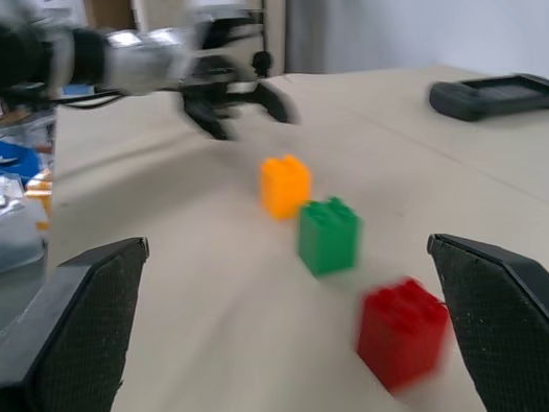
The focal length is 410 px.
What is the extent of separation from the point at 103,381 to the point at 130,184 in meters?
0.33

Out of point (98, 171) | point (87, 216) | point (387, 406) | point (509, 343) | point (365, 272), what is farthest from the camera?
point (98, 171)

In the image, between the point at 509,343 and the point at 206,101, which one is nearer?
the point at 509,343

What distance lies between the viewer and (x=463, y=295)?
88 millimetres

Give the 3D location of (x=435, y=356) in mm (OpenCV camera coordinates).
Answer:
(73, 68, 184)

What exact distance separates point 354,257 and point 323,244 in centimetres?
2.7

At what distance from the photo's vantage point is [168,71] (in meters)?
0.39

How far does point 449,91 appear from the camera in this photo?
57.3 centimetres

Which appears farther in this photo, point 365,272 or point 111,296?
point 365,272

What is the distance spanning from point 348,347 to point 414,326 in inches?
2.00

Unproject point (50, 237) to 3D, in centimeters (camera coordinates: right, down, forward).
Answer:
(-16.7, 2.3, 30.5)

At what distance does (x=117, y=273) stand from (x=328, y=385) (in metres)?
0.14

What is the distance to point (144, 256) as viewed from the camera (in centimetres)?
10.0

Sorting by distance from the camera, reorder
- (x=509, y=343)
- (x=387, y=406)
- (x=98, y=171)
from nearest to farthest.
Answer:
(x=509, y=343) → (x=387, y=406) → (x=98, y=171)

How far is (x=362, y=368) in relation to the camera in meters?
0.20

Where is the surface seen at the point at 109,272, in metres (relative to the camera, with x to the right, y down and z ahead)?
(-0.032, 0.013, 0.079)

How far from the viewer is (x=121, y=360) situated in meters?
0.08

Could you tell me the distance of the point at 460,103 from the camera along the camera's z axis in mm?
551

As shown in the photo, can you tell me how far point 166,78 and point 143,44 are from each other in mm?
36

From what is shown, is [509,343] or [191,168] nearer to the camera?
[509,343]

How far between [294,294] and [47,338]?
19.9 centimetres

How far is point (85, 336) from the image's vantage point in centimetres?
6.8

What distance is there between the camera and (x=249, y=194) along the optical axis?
0.37 m
